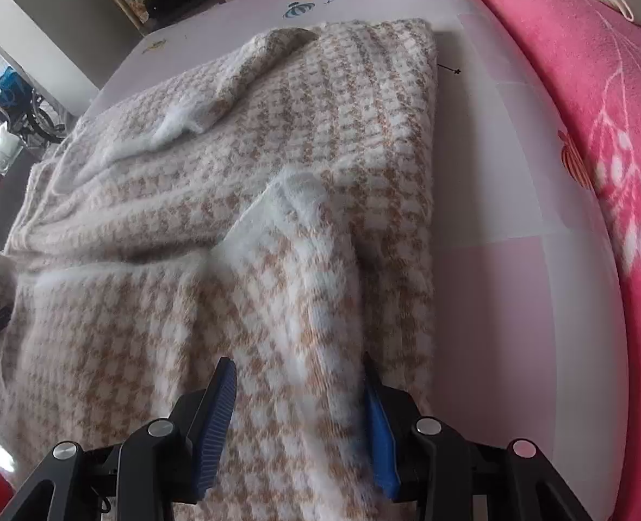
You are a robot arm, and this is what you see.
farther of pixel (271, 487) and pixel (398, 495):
pixel (271, 487)
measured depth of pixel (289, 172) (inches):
4.9
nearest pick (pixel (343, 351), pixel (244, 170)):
pixel (343, 351)
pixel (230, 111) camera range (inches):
7.4
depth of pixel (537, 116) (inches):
5.5
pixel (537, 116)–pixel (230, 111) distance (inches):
7.0
